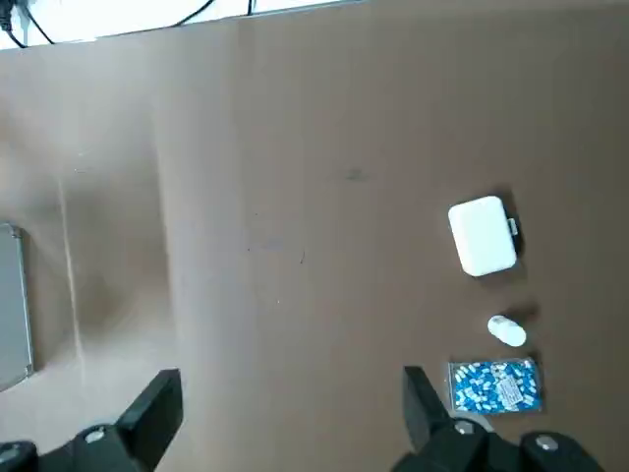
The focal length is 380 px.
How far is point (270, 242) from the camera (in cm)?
59.4
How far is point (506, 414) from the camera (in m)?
0.585
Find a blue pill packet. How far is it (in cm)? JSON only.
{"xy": [494, 387], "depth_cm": 57.6}
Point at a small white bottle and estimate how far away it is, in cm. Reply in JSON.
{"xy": [501, 326], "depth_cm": 54.8}
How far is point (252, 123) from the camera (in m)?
0.589
